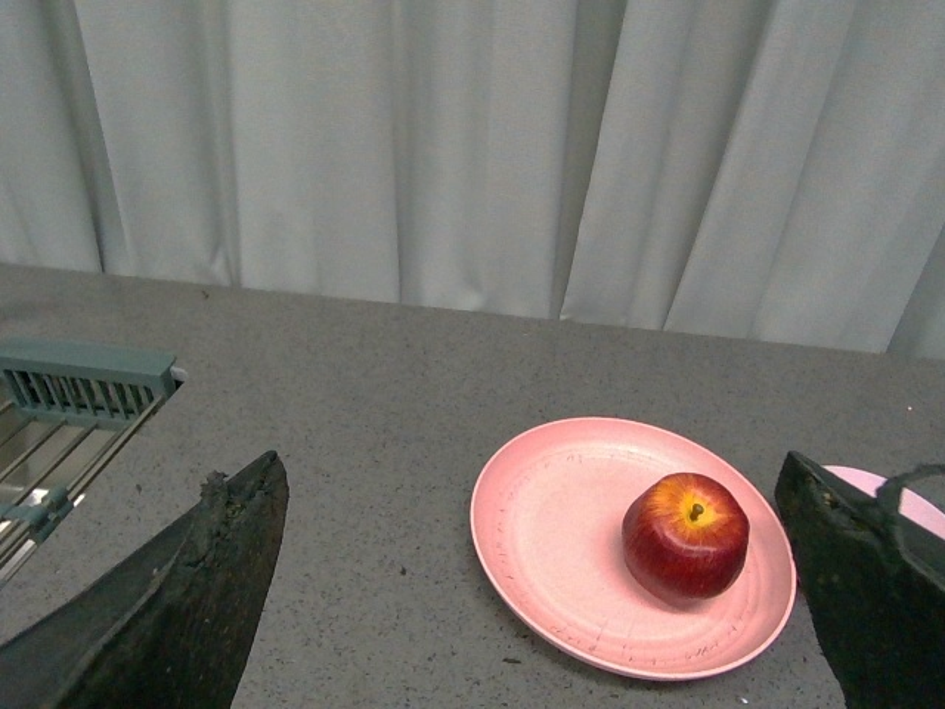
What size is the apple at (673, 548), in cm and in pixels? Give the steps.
Physical span ≈ 8.2 cm
Opposite edges: (635, 578), (736, 501)
Span in the image = √((736 − 635)² + (578 − 501)²) = 127 px
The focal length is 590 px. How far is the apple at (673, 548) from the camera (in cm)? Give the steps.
Depth = focal length × physical span / span in the image = 590 × 8.2 / 127 = 38.1 cm
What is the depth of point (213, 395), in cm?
57.8
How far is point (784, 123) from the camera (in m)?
0.570
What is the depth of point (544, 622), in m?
0.378
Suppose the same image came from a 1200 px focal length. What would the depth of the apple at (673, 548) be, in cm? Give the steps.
Depth = focal length × physical span / span in the image = 1200 × 8.2 / 127 = 77.5 cm
